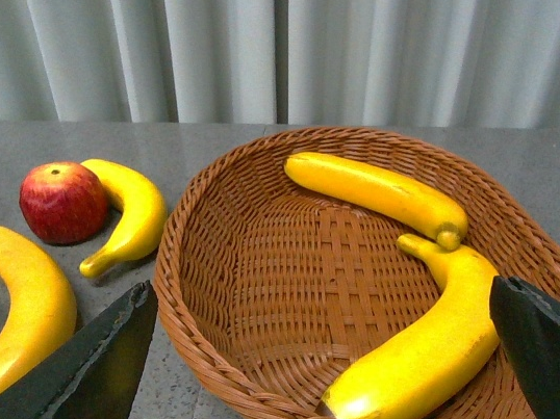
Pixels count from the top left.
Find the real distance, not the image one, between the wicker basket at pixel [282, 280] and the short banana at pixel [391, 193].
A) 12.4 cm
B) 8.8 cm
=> A)
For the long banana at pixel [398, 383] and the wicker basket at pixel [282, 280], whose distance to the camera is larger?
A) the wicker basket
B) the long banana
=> A)
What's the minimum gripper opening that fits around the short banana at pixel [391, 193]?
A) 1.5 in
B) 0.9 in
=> A)
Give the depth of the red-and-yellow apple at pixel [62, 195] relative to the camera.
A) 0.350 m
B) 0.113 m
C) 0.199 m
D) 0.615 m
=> A)
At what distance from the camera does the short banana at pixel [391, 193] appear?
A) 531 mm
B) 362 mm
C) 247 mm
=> B)
